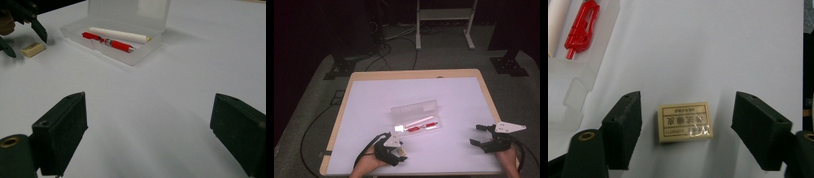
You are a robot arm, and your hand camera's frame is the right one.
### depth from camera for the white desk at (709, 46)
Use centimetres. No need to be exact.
about 14 centimetres

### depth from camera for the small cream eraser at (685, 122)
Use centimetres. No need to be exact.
about 10 centimetres

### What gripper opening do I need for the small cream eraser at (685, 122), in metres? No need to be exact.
about 0.02 metres

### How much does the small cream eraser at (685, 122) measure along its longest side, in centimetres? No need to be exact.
about 3 centimetres

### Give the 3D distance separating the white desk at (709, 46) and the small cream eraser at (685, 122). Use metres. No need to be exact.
about 0.07 metres

